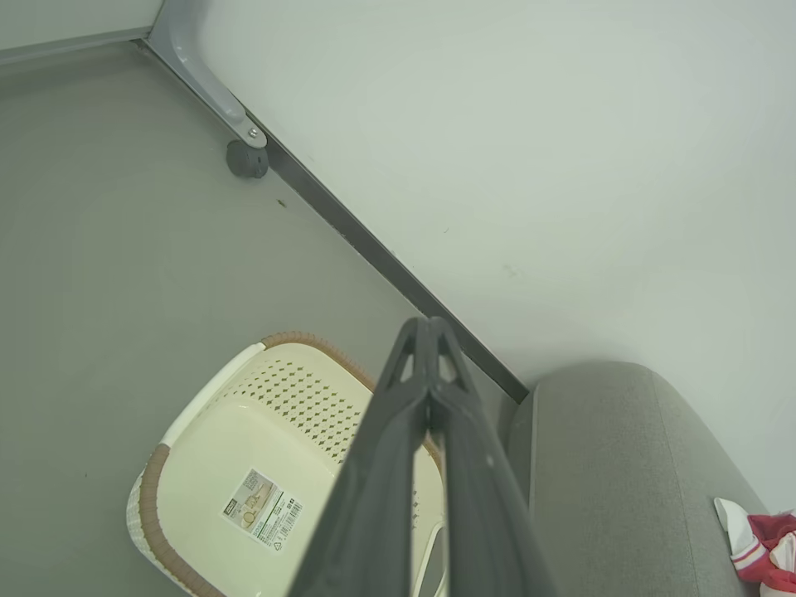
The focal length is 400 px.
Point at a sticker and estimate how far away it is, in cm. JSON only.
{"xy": [264, 511], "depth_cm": 45.3}
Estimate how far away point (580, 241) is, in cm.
64.6
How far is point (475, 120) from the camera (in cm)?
56.8
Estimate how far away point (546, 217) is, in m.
0.634
